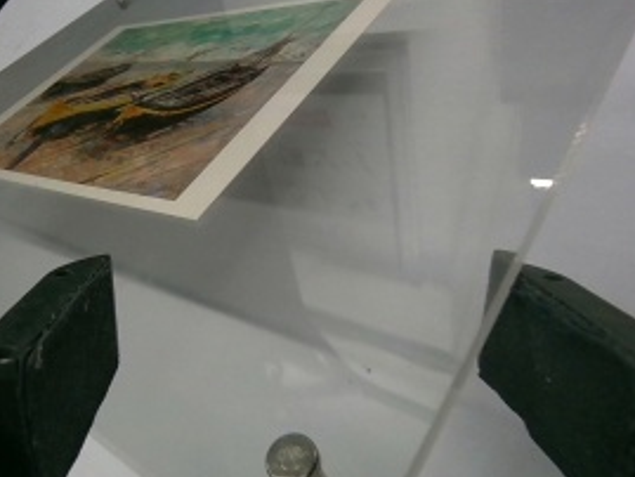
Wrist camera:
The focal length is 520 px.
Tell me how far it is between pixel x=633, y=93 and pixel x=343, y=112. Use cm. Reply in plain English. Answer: Pixel x=633, y=93 and pixel x=343, y=112 are 9.3 centimeters apart.
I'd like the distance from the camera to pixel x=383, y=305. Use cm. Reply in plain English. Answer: In this image, the depth of pixel x=383, y=305 is roughly 15.5 centimeters.
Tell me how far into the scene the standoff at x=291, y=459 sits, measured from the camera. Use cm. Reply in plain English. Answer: Seen from the camera, the standoff at x=291, y=459 lies at a depth of 7.0 centimeters.
